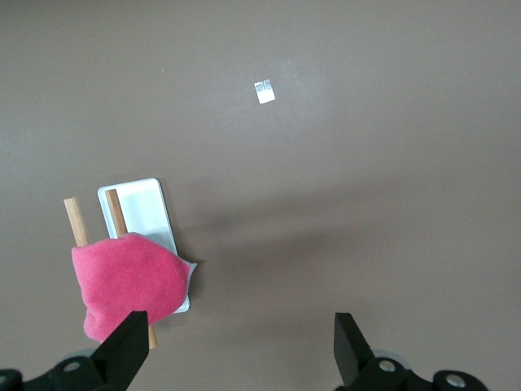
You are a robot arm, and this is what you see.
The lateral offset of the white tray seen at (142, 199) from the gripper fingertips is 195 mm to the left.
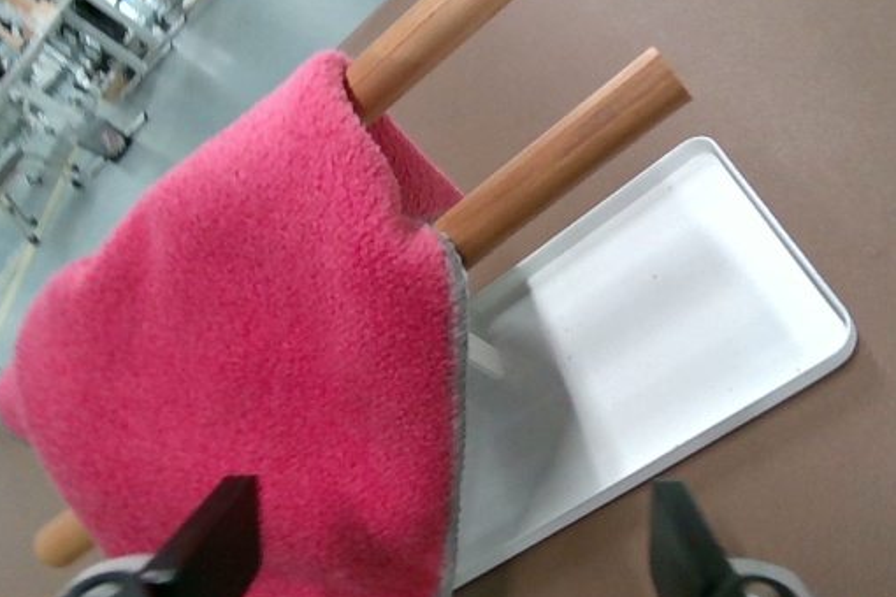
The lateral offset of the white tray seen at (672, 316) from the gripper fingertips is 70 mm to the right.
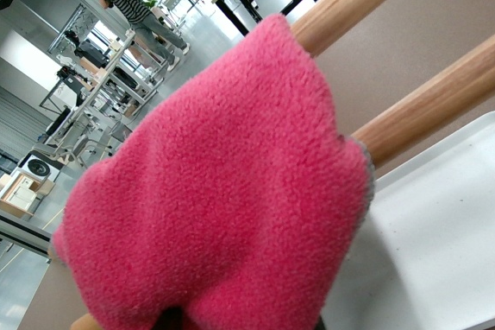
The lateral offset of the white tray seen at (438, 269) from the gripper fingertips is 102 mm to the right.
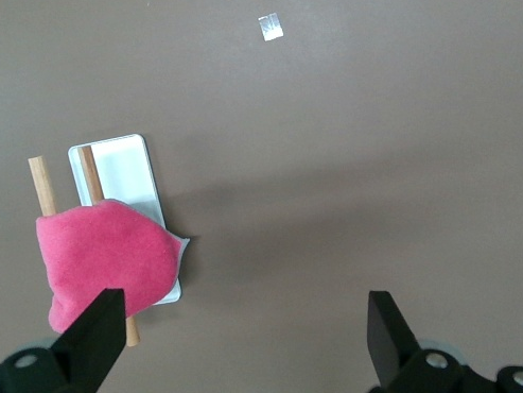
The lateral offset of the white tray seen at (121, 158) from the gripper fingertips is 201 mm to the left.
